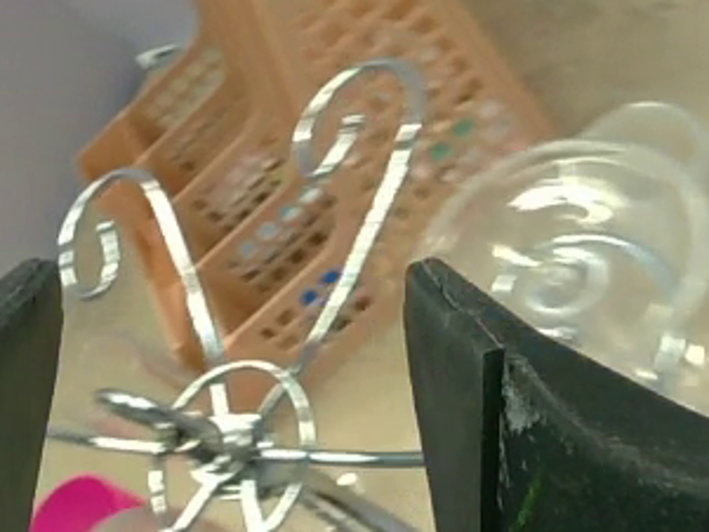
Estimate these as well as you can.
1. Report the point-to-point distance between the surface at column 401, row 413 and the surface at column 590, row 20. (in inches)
12.8 inches
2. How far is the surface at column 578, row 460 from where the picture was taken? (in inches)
3.1 inches
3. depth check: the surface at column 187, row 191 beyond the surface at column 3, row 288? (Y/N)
Y
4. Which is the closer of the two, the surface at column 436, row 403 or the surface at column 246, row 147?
the surface at column 436, row 403
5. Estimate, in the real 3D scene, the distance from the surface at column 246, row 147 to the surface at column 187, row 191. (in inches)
2.3 inches
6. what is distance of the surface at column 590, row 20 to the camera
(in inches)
27.8 inches
